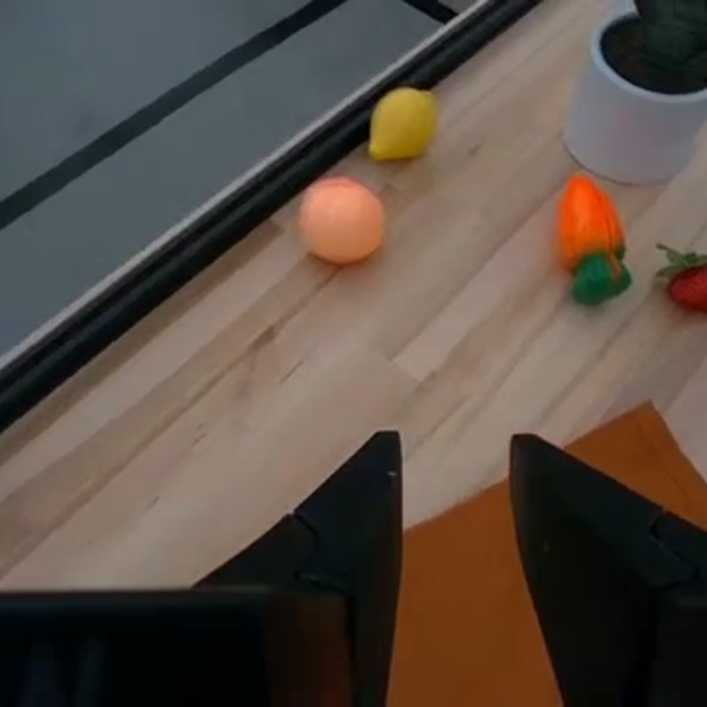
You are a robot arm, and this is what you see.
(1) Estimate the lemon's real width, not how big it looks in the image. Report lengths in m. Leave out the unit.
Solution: 0.046
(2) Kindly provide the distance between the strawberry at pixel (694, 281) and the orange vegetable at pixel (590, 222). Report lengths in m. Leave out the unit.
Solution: 0.073
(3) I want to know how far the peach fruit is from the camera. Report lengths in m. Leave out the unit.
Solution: 0.383
